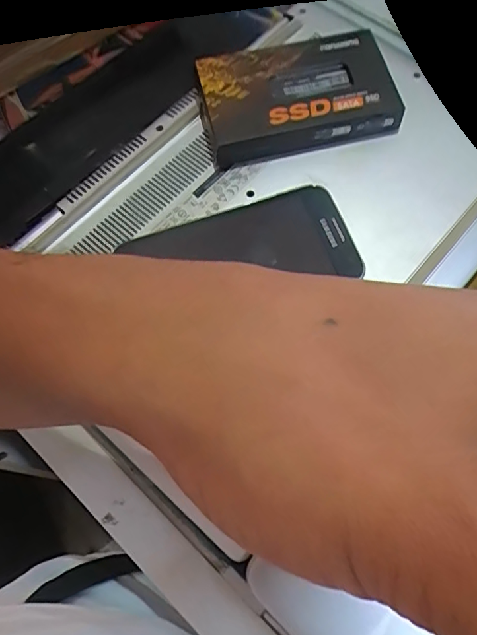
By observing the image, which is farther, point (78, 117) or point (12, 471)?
point (12, 471)

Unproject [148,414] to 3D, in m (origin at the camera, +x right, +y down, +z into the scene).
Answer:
(-0.017, 0.018, 0.094)

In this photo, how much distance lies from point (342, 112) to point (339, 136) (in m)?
0.014

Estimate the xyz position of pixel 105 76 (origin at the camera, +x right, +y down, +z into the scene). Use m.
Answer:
(-0.093, -0.168, 0.345)

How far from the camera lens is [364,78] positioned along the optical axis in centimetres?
29.7

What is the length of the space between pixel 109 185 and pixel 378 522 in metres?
0.264

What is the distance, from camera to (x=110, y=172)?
0.998 ft

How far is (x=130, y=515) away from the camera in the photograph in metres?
0.251

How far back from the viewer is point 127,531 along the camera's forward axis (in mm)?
249

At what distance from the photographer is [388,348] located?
93 millimetres

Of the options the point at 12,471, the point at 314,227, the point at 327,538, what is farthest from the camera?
the point at 12,471

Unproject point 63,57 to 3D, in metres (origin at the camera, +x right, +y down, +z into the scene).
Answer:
(-0.110, -0.164, 0.311)

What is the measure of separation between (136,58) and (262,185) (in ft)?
0.484

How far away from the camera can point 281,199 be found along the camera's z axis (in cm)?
27.8

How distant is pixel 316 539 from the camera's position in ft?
0.281

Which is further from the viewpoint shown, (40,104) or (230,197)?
(40,104)

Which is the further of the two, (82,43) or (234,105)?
(82,43)

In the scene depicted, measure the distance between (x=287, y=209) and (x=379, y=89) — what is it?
9.5cm

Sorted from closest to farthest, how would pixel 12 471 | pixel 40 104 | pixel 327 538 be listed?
pixel 327 538 → pixel 40 104 → pixel 12 471

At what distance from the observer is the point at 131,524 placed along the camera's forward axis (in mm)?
250

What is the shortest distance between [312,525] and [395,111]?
10.74 inches

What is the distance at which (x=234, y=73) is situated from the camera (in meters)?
0.295

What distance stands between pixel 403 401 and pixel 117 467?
20.8cm
